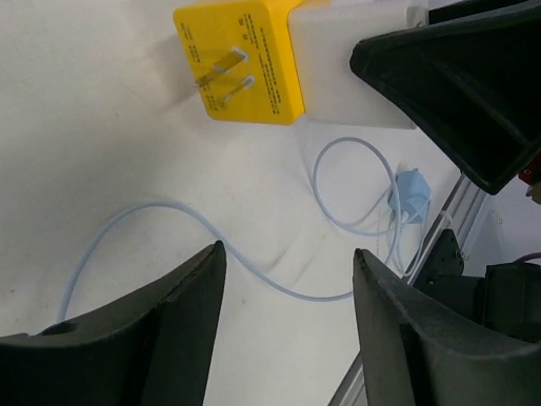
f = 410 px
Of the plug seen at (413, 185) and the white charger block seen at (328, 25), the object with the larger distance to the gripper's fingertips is the plug.
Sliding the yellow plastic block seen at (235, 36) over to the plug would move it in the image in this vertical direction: down.
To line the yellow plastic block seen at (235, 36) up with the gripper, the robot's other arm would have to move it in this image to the right.
